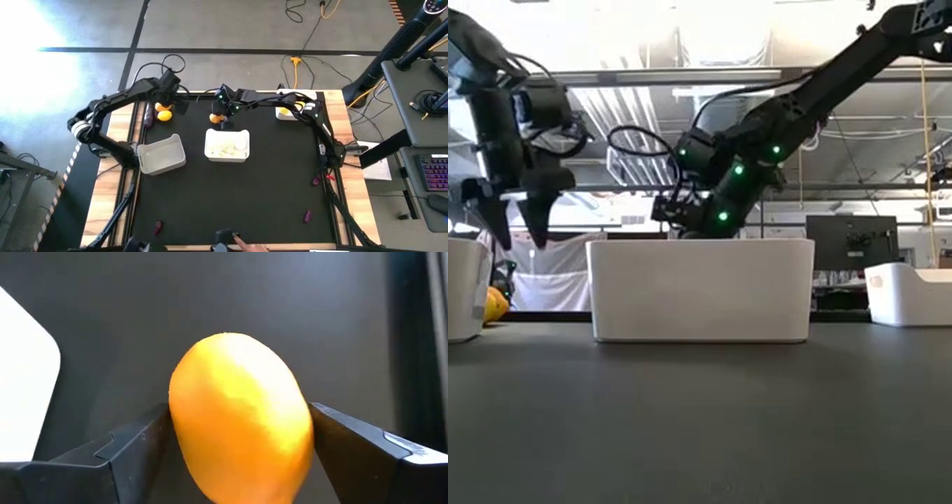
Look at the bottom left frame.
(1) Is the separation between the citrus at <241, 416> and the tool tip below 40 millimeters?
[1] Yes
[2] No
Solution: [1]
